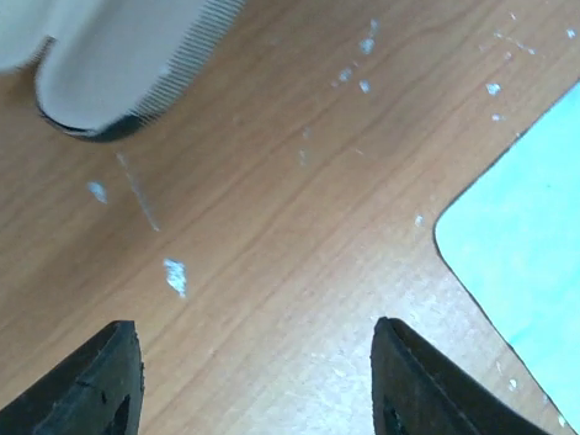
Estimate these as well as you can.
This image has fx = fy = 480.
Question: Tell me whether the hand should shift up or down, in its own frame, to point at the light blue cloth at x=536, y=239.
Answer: down

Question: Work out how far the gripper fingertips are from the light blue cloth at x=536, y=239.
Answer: roughly 15.7 centimeters

